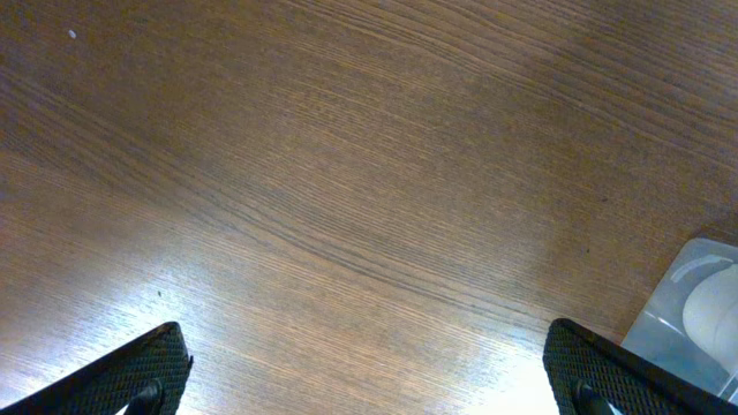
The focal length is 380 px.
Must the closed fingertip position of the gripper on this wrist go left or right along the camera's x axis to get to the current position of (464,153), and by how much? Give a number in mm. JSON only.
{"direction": "right", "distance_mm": 66}

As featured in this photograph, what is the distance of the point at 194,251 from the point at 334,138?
14.2 cm

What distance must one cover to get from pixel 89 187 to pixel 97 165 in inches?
0.77

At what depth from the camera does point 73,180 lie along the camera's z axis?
0.286 meters

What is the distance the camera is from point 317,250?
28.3 centimetres

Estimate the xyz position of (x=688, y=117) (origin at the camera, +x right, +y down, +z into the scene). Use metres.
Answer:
(0.208, -0.060, 0.241)

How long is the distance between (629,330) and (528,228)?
0.367 feet

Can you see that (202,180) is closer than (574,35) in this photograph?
No

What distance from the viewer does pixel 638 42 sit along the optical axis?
9.22 inches

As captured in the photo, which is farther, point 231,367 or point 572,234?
point 231,367

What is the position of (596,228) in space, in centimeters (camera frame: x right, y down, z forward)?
(16.0, 1.4, 26.2)

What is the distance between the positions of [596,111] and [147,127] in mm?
314

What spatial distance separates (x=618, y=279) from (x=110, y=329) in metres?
0.405

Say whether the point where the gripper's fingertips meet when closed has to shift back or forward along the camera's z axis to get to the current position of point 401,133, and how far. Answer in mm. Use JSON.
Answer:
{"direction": "forward", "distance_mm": 163}

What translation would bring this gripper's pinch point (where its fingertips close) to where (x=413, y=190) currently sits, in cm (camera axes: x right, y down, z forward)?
(3.1, -4.6, 17.2)

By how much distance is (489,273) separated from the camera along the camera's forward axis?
276mm

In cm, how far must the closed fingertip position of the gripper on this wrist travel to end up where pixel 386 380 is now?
23.4

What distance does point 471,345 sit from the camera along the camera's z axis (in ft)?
0.951

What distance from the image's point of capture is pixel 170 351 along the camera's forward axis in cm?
8.7

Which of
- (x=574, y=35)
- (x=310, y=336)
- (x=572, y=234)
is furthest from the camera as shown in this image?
(x=310, y=336)

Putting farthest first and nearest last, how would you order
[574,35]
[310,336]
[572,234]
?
[310,336] > [572,234] > [574,35]

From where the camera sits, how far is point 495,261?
27.4 centimetres

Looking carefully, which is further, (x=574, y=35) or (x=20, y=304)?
(x=20, y=304)

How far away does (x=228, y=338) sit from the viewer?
12.03 inches

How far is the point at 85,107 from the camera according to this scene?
27.2 cm

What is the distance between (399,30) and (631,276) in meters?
0.238

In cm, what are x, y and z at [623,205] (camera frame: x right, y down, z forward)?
(17.5, -0.2, 25.7)
